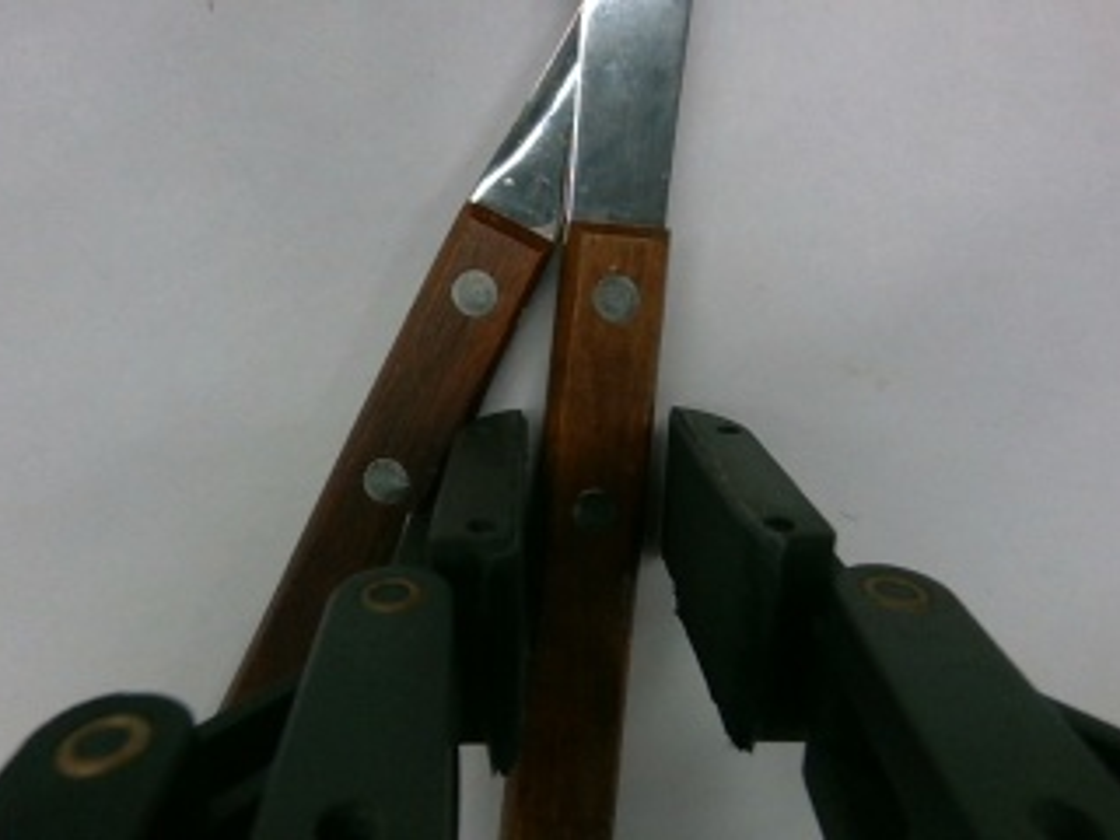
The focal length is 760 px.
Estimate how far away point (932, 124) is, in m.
0.105
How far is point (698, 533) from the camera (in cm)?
8.2
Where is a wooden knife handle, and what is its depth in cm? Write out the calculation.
Position in the image: (449, 344)
Endpoints: (344, 451), (425, 492)
Span in pixels = √((425 − 344)² + (492 − 451)²) = 91 px
Real span ≈ 1.2 cm
Distance from the camera = focal length × real span / span in pixels = 760 × 1.2 / 91 = 10.0 cm
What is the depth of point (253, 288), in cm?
10.4
